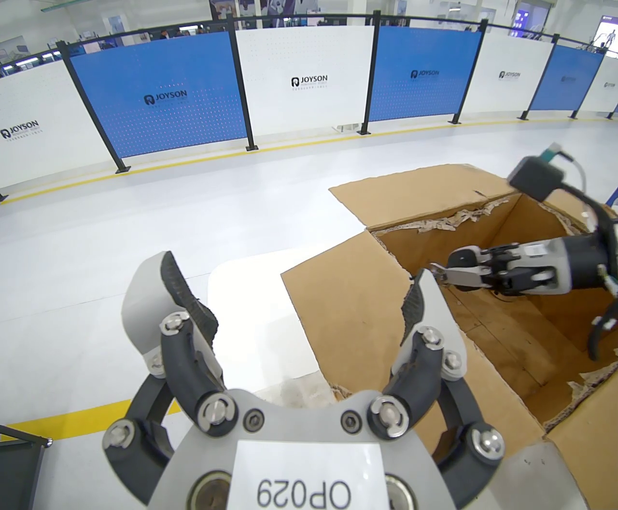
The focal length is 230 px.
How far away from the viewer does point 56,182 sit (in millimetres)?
2298

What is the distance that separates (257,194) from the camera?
6.342 feet

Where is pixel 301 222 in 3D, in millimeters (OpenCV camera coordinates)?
(13, -263, 1637)

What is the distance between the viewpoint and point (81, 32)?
1.913 metres

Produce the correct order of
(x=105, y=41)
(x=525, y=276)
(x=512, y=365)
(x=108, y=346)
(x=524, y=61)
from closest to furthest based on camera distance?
1. (x=525, y=276)
2. (x=512, y=365)
3. (x=108, y=346)
4. (x=105, y=41)
5. (x=524, y=61)

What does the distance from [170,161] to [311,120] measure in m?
1.661

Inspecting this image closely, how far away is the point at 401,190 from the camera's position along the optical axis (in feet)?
1.149

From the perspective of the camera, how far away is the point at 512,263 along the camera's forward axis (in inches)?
9.70

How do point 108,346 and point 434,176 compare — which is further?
point 108,346

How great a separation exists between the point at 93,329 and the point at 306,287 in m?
1.356

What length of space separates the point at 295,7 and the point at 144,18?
1.538 metres

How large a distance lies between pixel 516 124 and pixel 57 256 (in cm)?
568.0

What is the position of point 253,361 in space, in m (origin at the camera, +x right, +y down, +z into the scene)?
(-0.068, 0.153, 0.345)

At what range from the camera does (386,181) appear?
1.222ft

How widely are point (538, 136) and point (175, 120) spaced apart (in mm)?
4681

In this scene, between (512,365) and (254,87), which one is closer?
(512,365)

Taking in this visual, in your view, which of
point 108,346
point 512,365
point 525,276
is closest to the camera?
point 525,276

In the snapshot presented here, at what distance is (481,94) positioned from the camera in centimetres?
304.6

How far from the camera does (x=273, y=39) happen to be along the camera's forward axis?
2061mm

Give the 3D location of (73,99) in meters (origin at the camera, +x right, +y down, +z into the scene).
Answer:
(-2.079, -1.478, 1.922)

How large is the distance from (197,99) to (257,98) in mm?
599

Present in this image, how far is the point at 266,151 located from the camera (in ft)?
8.514

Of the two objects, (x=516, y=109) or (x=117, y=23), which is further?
(x=516, y=109)
